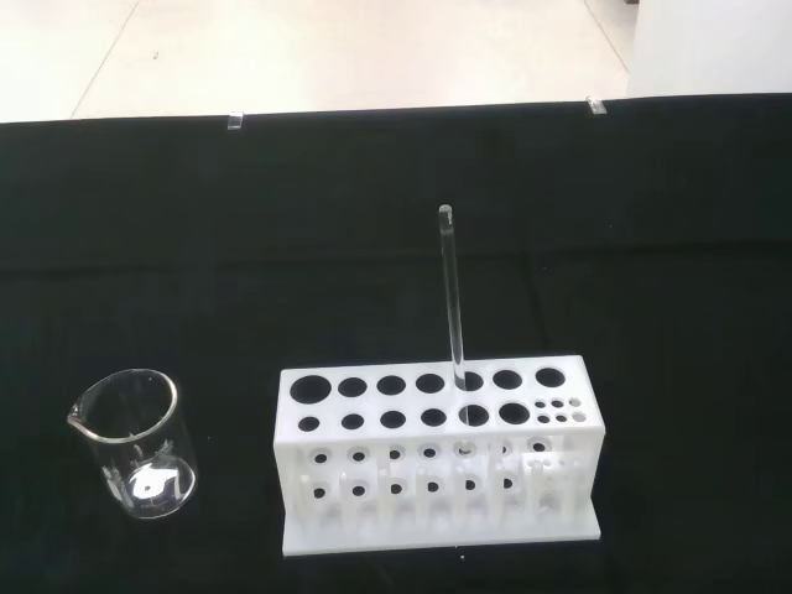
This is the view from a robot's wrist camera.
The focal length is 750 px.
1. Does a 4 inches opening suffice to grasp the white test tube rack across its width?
No.
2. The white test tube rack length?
9.0 inches.
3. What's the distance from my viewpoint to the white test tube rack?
21.6 inches.
